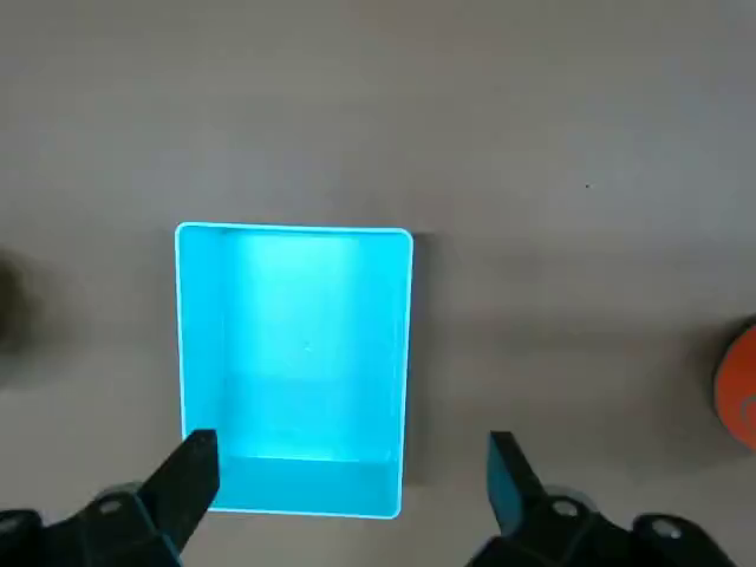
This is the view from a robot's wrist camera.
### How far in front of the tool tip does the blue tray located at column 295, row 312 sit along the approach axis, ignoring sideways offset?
Around 41.8 cm to go.

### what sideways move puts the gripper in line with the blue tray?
Approximately 10.4 cm left.

